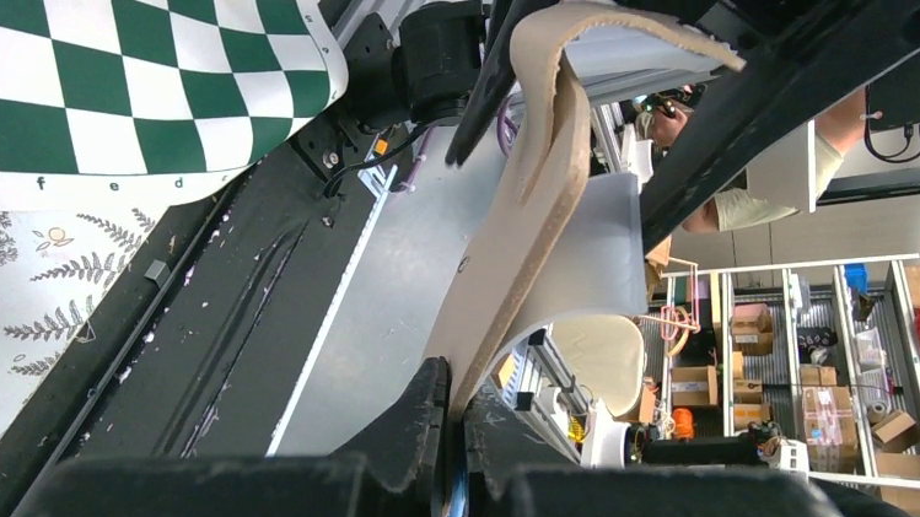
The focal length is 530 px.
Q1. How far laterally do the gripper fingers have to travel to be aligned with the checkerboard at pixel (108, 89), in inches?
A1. Left: 8.2 inches

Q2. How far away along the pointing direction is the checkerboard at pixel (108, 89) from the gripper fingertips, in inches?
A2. 8.5 inches

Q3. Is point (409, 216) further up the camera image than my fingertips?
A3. Yes

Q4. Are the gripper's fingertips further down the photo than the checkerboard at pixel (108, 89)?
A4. Yes

